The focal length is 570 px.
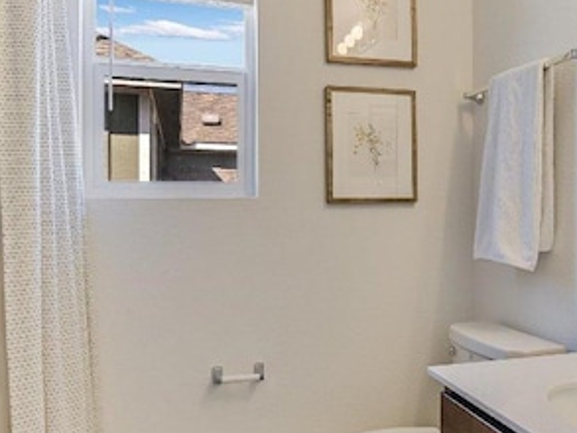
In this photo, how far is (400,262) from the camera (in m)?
2.16

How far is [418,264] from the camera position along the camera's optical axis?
2.18 meters

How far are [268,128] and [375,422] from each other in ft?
3.85

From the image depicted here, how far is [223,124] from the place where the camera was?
6.92 ft

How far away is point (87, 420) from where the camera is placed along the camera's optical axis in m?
1.81

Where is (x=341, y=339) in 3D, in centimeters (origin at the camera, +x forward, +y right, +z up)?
(212, 21, -46)

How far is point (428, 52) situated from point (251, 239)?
1.00m

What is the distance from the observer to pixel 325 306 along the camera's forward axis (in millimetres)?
2108

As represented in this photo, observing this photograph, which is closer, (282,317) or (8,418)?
(8,418)

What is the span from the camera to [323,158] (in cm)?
209

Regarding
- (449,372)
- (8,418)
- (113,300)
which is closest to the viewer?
(449,372)

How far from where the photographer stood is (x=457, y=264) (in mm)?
2207

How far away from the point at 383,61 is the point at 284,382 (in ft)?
4.09

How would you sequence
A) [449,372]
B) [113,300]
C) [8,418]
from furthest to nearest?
[113,300]
[8,418]
[449,372]

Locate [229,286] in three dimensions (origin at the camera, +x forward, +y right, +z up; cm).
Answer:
(204, -20, -25)

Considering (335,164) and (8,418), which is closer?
(8,418)

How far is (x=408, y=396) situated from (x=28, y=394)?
4.30 feet

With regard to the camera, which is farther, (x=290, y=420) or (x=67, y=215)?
(x=290, y=420)

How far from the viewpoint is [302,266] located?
2090 mm

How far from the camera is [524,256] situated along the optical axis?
5.71 feet

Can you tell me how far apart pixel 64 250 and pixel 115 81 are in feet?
2.12

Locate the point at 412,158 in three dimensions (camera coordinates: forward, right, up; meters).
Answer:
(2.15, 0.49, 0.22)

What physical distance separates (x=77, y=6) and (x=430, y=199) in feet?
4.65
